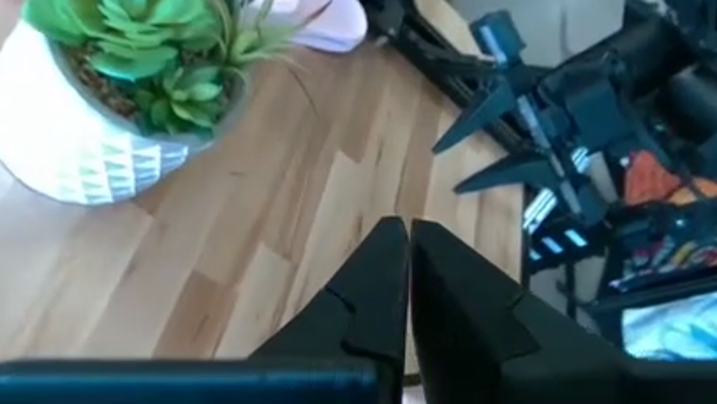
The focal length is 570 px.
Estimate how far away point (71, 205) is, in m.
0.39
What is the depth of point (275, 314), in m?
0.47
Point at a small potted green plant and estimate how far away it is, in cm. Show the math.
Position in the image: (147, 25)
Endpoints: (24, 15), (235, 108)
Apparent span = sqrt((235 - 24)^2 + (108 - 15)^2) = 231 px
True span: about 12.3 cm
Distance from the camera = focal length * true span / apparent span = 570 * 12.3 / 231 = 30.4 cm
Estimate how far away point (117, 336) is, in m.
0.37
